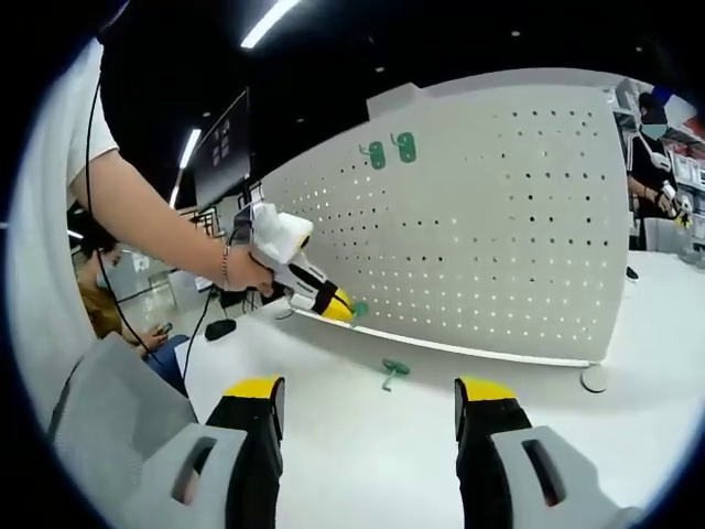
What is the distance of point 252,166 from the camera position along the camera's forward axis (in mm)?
634

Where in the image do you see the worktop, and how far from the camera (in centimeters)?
(386, 463), 17.6 centimeters

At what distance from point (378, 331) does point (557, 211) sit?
0.362 meters

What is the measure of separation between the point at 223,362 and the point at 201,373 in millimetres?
58

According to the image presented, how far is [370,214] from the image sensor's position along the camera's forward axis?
0.365 metres

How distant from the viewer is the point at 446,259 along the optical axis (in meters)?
0.309

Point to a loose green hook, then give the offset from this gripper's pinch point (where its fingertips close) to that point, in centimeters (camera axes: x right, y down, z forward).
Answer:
[392, 370], offset (2.9, 9.4, 19.9)

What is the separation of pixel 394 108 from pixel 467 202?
296.2cm

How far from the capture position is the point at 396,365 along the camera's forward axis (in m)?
0.320

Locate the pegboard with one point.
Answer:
[485, 219]

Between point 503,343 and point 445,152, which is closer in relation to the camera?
point 445,152

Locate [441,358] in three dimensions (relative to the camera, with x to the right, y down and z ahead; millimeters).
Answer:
(118, 137, 333)

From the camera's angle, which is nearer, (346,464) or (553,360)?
(346,464)

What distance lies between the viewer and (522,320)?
0.260 metres

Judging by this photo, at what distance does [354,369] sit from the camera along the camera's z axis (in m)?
0.347

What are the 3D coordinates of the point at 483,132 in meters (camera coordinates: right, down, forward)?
(0.143, -0.169, 0.221)

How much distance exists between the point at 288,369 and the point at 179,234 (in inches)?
10.99

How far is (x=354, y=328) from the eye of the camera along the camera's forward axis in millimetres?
479

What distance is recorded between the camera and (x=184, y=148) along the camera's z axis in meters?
2.310

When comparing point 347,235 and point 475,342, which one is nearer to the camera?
point 475,342
